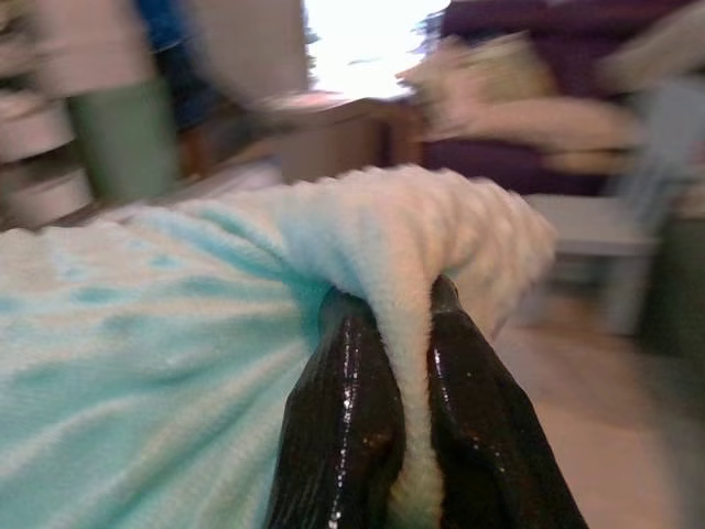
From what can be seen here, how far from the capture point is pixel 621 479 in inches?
34.06

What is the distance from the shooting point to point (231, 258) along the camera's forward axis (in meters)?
0.117

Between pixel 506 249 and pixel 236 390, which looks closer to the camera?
pixel 236 390

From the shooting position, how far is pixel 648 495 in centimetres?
84.9

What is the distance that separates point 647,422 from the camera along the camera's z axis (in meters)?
0.936

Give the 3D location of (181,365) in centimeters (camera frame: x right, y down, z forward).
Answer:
(-3.6, 2.2, 9.4)

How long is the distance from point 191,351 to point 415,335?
0.176ft

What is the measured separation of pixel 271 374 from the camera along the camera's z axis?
0.098 metres

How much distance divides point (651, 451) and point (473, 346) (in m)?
1.073

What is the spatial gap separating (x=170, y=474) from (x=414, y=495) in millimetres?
45

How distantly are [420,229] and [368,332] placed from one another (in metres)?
0.030

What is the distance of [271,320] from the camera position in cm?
10.7

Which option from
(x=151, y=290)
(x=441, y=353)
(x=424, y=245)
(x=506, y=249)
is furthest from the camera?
(x=506, y=249)

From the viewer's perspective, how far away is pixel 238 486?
7.9cm

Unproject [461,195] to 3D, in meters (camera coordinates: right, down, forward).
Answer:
(0.032, -0.019, 0.133)

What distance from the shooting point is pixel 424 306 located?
0.236 ft

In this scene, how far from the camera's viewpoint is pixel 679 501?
33.17 inches

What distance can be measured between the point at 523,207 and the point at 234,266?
0.108 metres

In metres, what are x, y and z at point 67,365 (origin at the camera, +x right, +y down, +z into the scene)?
(-0.058, 0.022, 0.091)

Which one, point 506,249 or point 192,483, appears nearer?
point 192,483

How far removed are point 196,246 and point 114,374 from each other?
0.042 m

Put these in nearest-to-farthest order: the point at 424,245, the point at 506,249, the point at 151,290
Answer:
the point at 424,245 < the point at 151,290 < the point at 506,249
